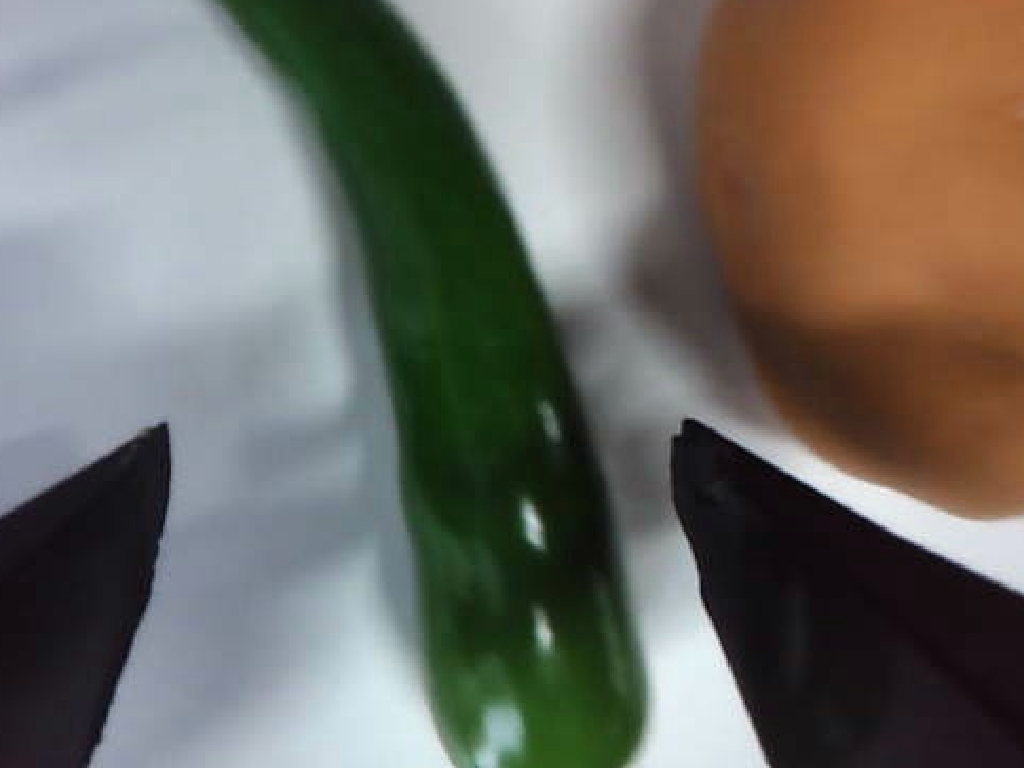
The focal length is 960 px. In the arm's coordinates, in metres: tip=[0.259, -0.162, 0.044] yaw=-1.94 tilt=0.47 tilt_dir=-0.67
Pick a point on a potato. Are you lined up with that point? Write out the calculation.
Potato: at (904, 167)
Spot straight below the gripper: (422, 456)
Offset right in the picture ~ 0.052 m
Offset up in the picture ~ 0.035 m
Picture right, in the arm's axes = (cos(yaw), sin(yaw)) = (cos(-1.94), sin(-1.94)) = (-0.361, -0.933)
Picture up, in the arm's axes = (-sin(yaw), cos(yaw)) = (0.933, -0.361)
Move = offset right * picture right + offset up * picture up = 0.052 * (-0.361, -0.933) + 0.035 * (0.933, -0.361) = (0.014, -0.061) m
New position = tip + move = (0.259, -0.162) + (0.014, -0.061) = (0.273, -0.223) m
Length of the move = sqrt(0.014**2 + (-0.061)**2) = 0.063 m
Lined up (within 0.02 m)? 0.063 >= 0.02, so no
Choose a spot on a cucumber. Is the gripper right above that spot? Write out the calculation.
Cucumber: at (450, 368)
Spot straight below the gripper: (422, 456)
Offset right in the picture ~ 0.003 m
Offset up in the picture ~ 0.012 m
Picture right, in the arm's axes = (cos(yaw), sin(yaw)) = (cos(-1.94), sin(-1.94)) = (-0.361, -0.933)
Picture up, in the arm's axes = (-sin(yaw), cos(yaw)) = (0.933, -0.361)
Move = offset right * picture right + offset up * picture up = 0.003 * (-0.361, -0.933) + 0.012 * (0.933, -0.361) = (0.010, -0.007) m
New position = tip + move = (0.259, -0.162) + (0.010, -0.007) = (0.269, -0.169) m
Length of the move = sqrt(0.010**2 + (-0.007)**2) = 0.012 m
Lined up (within 0.02 m)? 0.012 < 0.02, so yes
